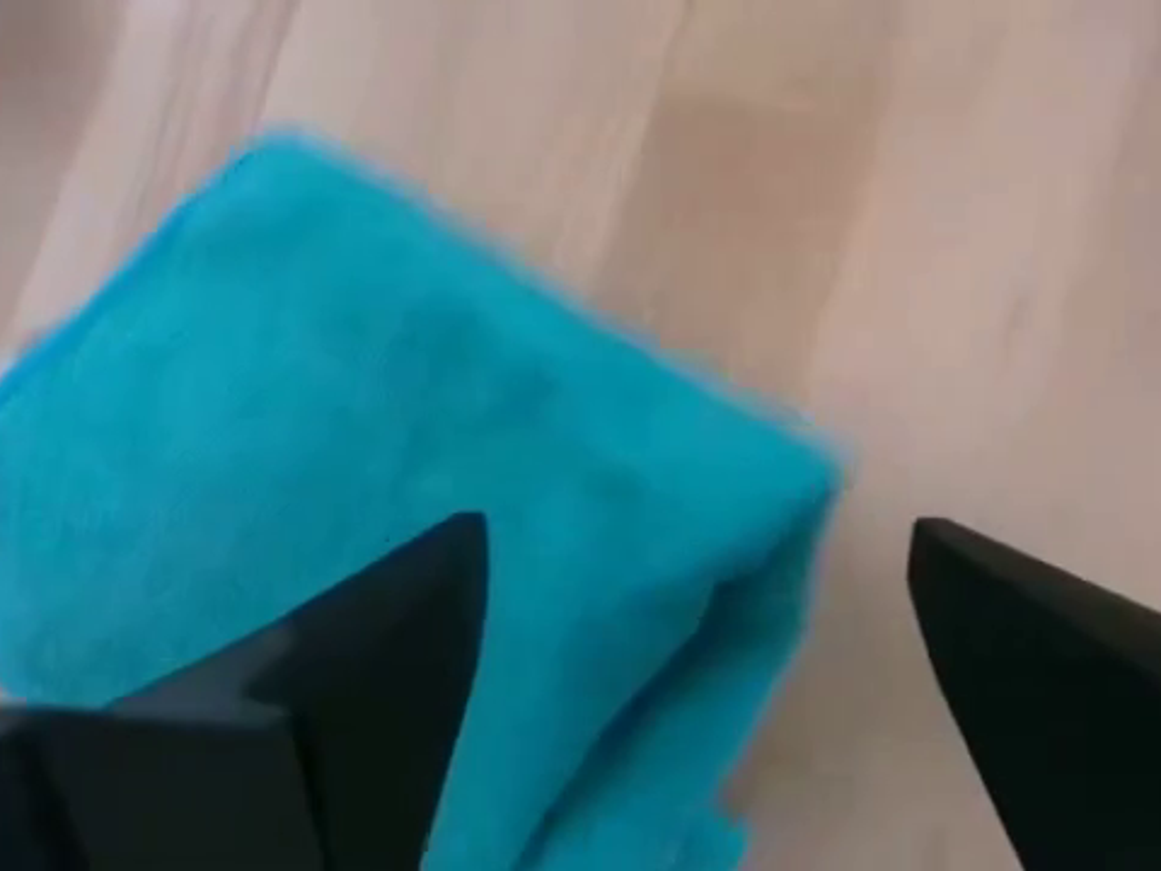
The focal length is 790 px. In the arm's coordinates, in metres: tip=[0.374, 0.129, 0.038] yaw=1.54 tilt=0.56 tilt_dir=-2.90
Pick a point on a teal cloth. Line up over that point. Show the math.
Teal cloth: at (322, 383)
Going straight down, the gripper lands at: (704, 573)
Offset right in the image ≈ -0.072 m
Offset up in the image ≈ 0.035 m
Image right, in the arm's axes = (cos(yaw), sin(yaw)) = (cos(1.54), sin(1.54)) = (0.031, 1.000)
Image up, in the arm's axes = (-sin(yaw), cos(yaw)) = (-1.000, 0.031)
Move = offset right × image right + offset up × image up = -0.072 × (0.031, 1.000) + 0.035 × (-1.000, 0.031) = (-0.037, -0.071) m
Goal = tip + move = (0.374, 0.129) + (-0.037, -0.071) = (0.337, 0.058) m
Distance to move = √((-0.037)² + (-0.071)²) = 0.080 m
Already lined up (within 0.02 m)? 0.080 ≥ 0.02, so no
